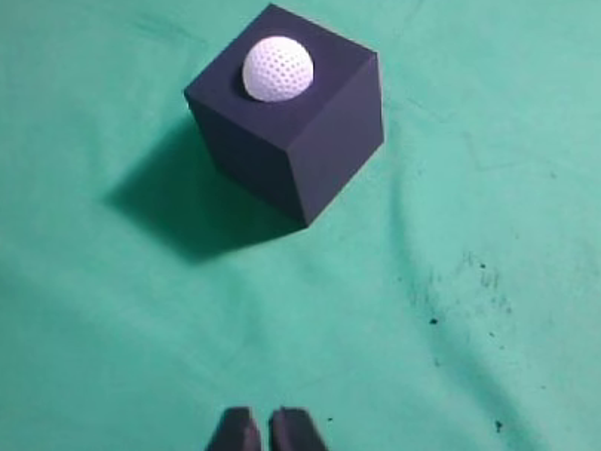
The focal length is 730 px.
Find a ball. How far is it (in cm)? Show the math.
Location: (276, 68)
Endpoints: (242, 68), (313, 68)
Span in pixels = 313 - 242 = 71 px
True span ≈ 3.9 cm
Distance = focal length × true span / span in pixels = 730 × 3.9 / 71 = 40.1 cm
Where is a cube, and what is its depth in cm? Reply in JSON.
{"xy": [299, 135], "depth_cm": 38.2}
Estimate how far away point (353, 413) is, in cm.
39.4
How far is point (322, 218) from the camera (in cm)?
46.2
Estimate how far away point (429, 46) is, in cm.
52.0
